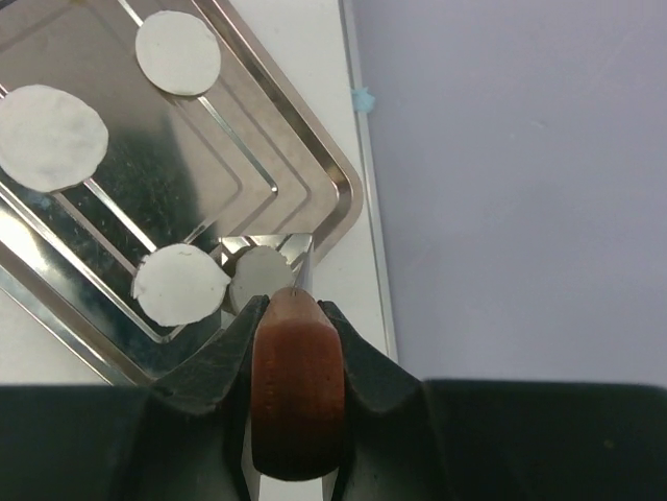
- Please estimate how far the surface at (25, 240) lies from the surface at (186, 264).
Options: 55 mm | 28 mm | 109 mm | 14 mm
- 109 mm
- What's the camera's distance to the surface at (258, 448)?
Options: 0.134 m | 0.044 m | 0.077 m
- 0.077 m
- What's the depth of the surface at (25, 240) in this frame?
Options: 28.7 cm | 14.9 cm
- 28.7 cm
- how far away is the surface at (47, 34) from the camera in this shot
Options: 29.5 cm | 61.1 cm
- 29.5 cm
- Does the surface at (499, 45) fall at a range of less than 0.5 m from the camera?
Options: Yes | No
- Yes
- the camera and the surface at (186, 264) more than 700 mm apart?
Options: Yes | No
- No
